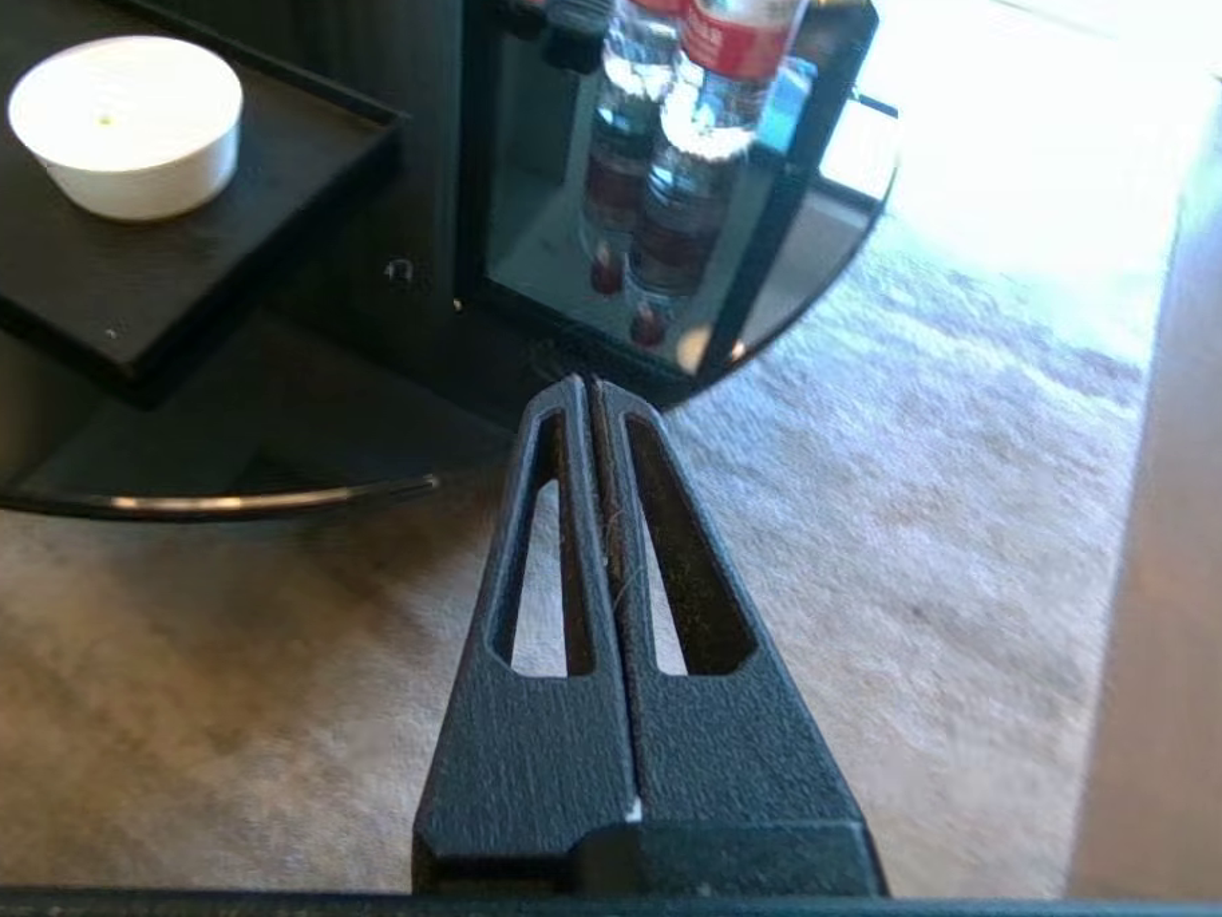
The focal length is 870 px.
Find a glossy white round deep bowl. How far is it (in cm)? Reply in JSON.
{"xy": [127, 105], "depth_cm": 50.0}
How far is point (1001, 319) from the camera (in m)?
1.107
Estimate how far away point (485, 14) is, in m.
0.642
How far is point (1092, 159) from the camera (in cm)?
131.4
